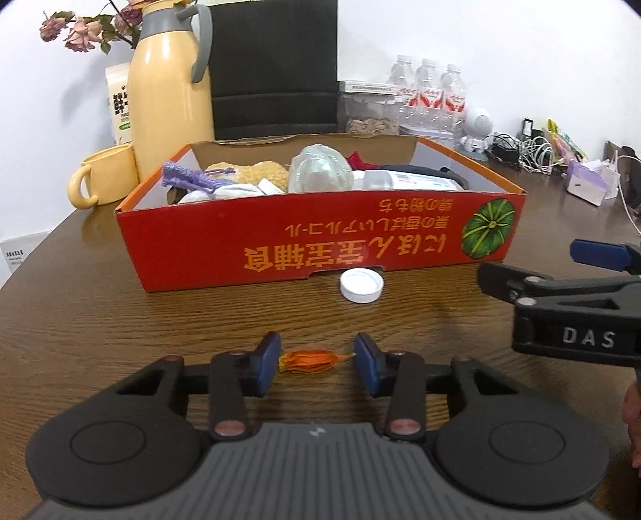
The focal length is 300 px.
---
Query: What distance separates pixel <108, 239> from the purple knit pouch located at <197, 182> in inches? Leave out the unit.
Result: 7.9
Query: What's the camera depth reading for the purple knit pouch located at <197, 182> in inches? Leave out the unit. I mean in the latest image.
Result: 6.9
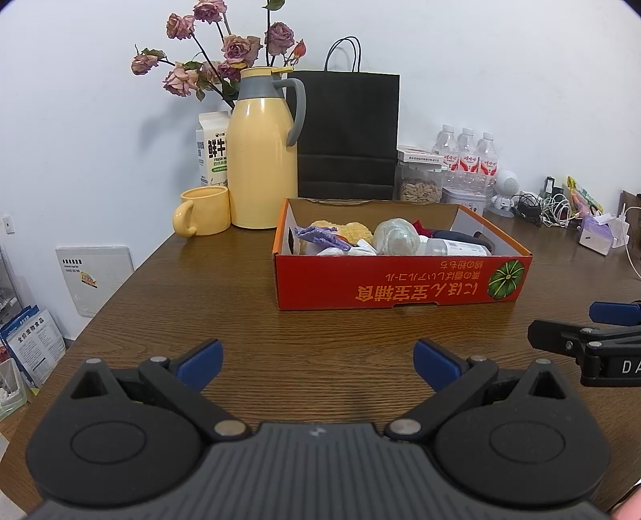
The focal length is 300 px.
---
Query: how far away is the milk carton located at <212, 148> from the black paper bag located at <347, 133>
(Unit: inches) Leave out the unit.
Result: 11.6
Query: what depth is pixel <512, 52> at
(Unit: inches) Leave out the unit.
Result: 22.1
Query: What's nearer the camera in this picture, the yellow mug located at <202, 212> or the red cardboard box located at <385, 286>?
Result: red cardboard box
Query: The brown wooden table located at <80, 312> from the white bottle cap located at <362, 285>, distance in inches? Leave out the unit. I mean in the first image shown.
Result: 9.0
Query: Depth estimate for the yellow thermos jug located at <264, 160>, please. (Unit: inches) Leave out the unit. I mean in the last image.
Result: 19.9
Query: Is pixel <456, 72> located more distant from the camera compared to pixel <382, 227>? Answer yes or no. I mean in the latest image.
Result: yes
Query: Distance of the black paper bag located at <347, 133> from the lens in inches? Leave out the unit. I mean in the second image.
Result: 24.3
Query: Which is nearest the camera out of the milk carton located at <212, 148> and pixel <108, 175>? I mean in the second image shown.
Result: milk carton located at <212, 148>
